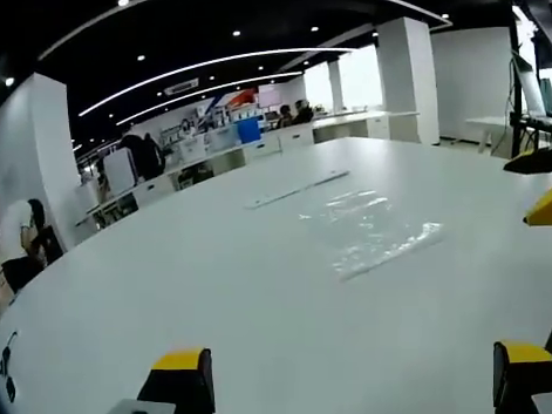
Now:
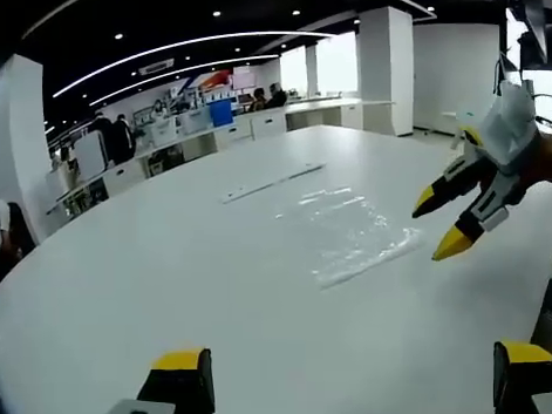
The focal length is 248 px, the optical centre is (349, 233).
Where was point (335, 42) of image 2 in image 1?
[356, 56]
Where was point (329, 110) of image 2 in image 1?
[356, 124]
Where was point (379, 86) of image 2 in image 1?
[402, 97]
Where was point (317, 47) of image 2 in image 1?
[339, 62]
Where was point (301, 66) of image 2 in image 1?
[325, 82]
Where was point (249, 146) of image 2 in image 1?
[276, 159]
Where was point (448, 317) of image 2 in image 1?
[467, 306]
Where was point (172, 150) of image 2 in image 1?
[202, 168]
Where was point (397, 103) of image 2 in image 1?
[422, 114]
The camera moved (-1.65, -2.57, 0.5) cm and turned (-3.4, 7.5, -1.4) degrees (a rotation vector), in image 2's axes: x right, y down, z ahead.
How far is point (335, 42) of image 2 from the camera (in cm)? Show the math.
Same point in image 1: (356, 56)
Lens distortion: too large to triangulate
Depth ≈ 450.7 cm
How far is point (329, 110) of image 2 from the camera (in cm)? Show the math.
Same point in image 1: (356, 124)
Lens distortion: too large to triangulate
Depth ≈ 299.2 cm
